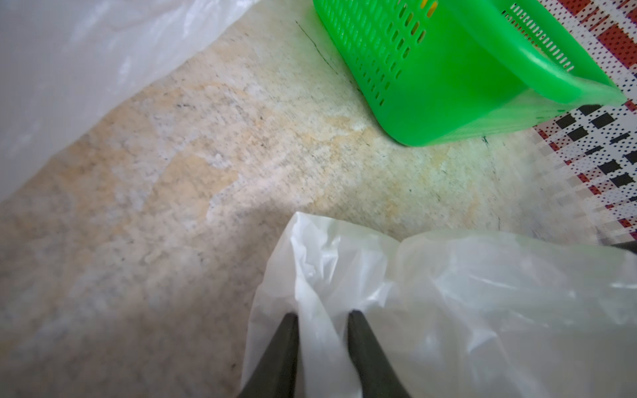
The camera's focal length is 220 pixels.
Figure out the distance from the fingertips to the green basket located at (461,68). Roughly is fine.
14 cm
